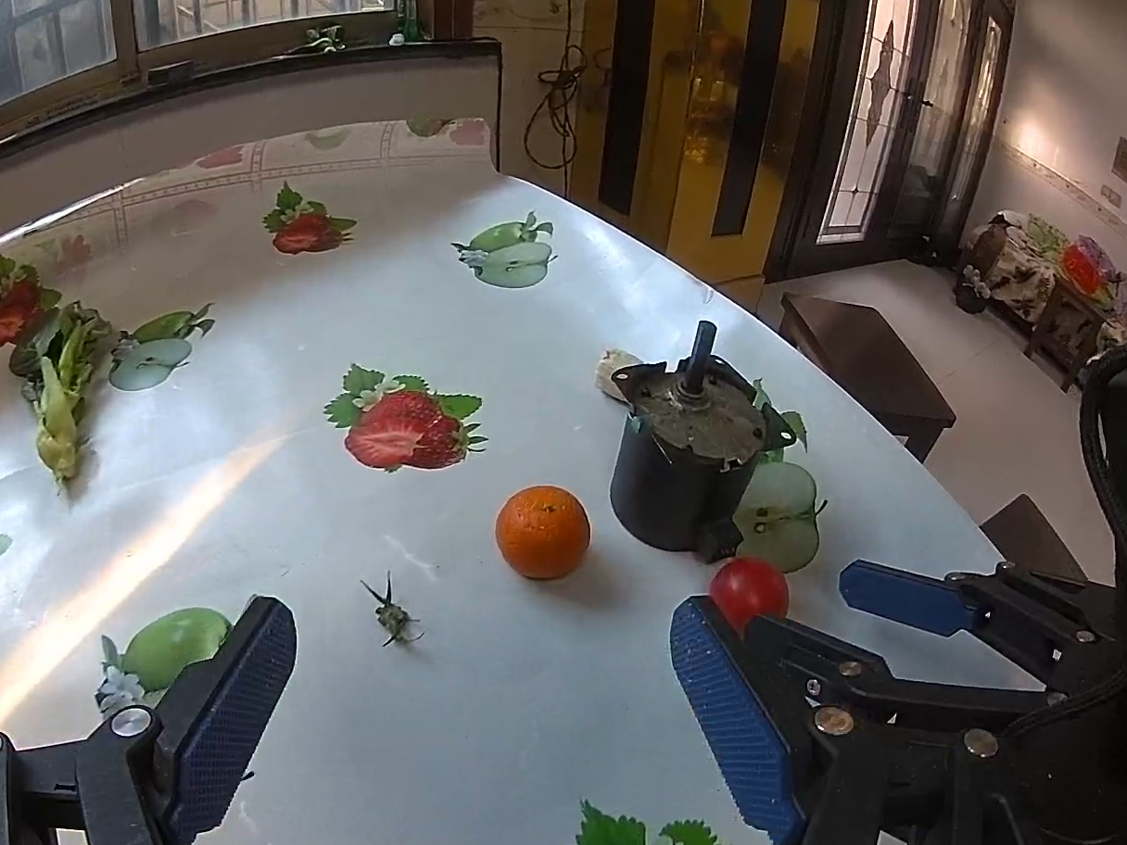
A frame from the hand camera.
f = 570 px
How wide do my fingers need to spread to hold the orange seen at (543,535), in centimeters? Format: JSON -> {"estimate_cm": 3.6}
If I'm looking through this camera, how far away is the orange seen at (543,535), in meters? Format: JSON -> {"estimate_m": 0.208}
